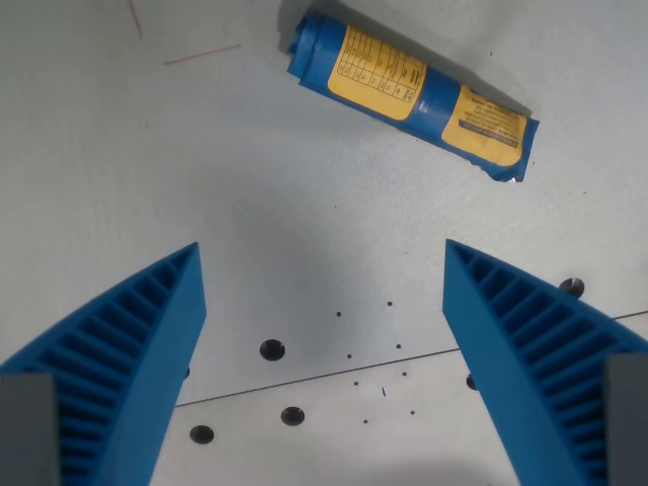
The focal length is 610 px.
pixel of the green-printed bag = not visible
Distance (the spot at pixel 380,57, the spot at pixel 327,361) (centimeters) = 21.6
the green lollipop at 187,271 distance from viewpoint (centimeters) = no green lollipop visible
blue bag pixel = 410,93
